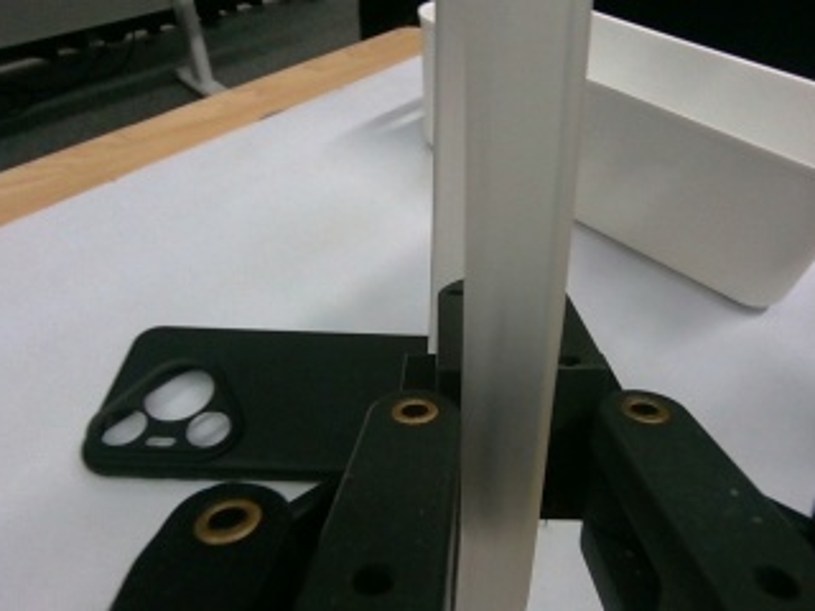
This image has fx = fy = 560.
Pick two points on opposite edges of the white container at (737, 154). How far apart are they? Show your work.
Real span ≈ 13.8 cm
Edges: (687, 275), (754, 64)
Span in pixels = √((754 − 687)² + (275 − 64)²) = 221 px
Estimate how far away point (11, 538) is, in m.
0.208
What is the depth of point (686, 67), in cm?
36.0
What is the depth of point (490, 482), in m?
0.080
